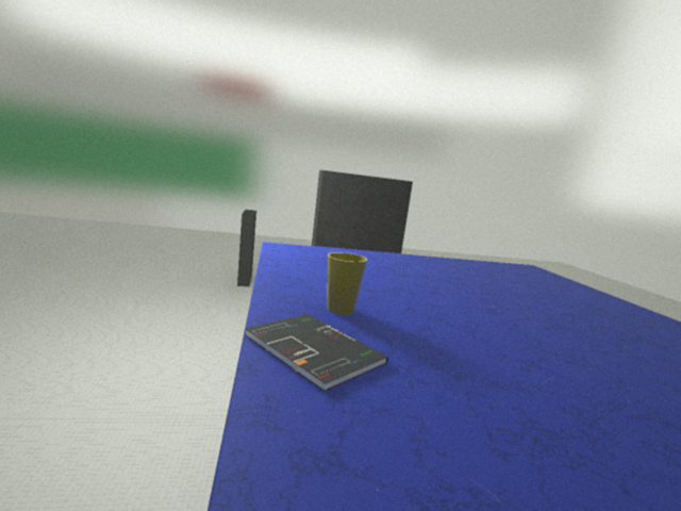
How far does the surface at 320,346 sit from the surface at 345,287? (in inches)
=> 6.4
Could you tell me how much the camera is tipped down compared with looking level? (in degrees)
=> 12
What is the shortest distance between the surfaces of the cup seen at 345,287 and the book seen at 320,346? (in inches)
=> 2.4
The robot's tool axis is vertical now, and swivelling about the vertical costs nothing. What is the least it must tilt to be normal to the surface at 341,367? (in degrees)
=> 0
